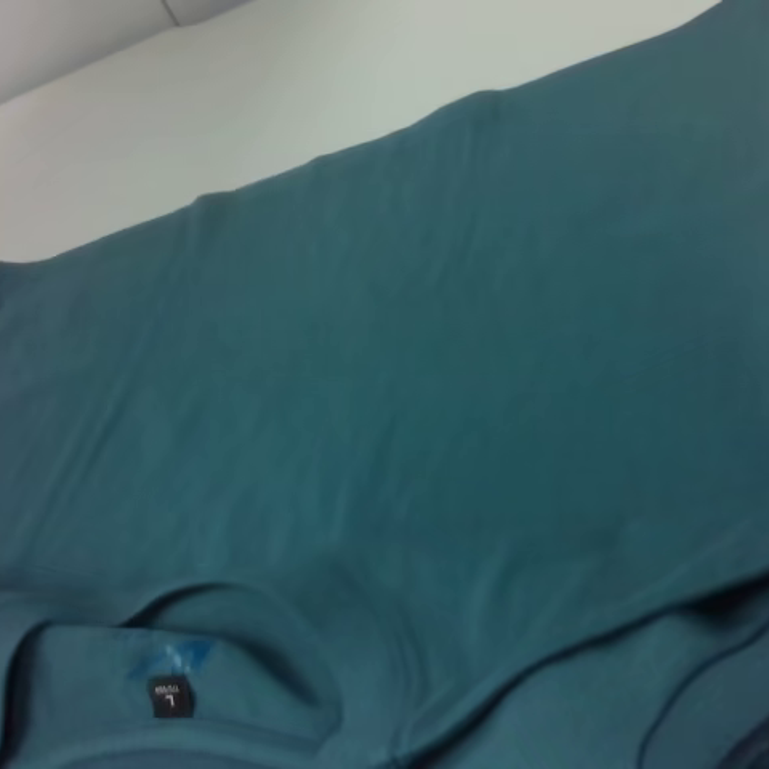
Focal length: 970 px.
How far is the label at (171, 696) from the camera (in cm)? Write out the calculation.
Physical size ~ 1.4 cm
Edges: (171, 675), (171, 716)
Size in the image = 716 - 675 = 41 px
Depth = focal length * physical size / size in the image = 970 * 1.4 / 41 = 33.1 cm
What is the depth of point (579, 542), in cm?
32.3
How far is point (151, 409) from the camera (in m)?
0.492
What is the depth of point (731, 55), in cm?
48.9
